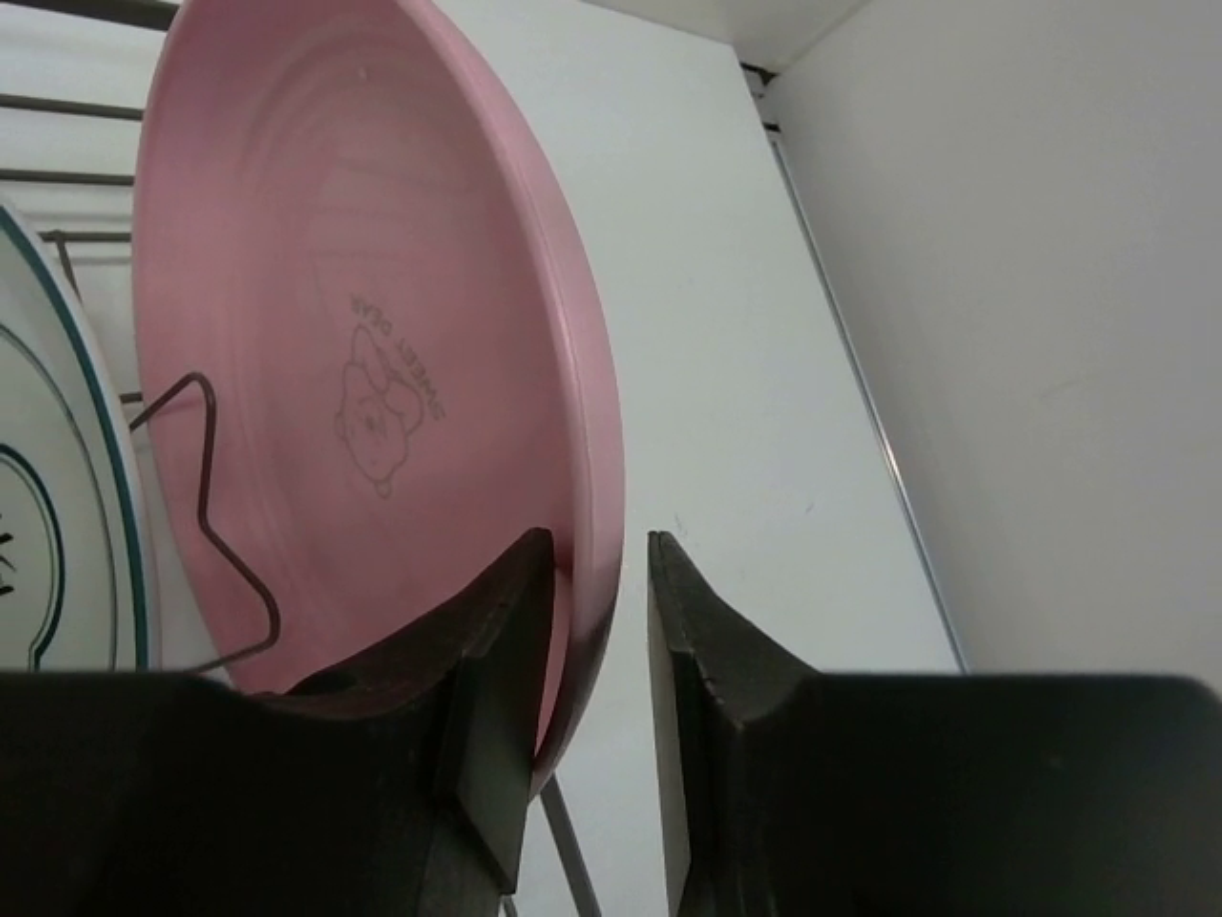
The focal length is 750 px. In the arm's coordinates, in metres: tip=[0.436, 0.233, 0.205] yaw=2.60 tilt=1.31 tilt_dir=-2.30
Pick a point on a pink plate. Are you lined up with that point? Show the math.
Pink plate: pixel (363, 287)
Where the gripper would land if lowered straight down: (337, 645)
Gap right in the image ≈ -0.044 m (measured parallel to the ground, though from here the point appears right of the landing spot)
Gap up in the image ≈ 0.066 m
Image right, in the arm's axes = (cos(yaw), sin(yaw)) = (cos(2.60), sin(2.60)) = (-0.857, 0.516)
Image up, in the arm's axes = (-sin(yaw), cos(yaw)) = (-0.516, -0.857)
Move = gap right * image right + gap up * image up = -0.044 * (-0.857, 0.516) + 0.066 * (-0.516, -0.857) = (0.004, -0.079) m
Goal = tip + move = (0.436, 0.233) + (0.004, -0.079) = (0.440, 0.154) m
Length of the move = sqrt(0.004^2 + (-0.079)^2) = 0.079 m
Lined up (within 0.02 m)? 0.079 >= 0.02, so no
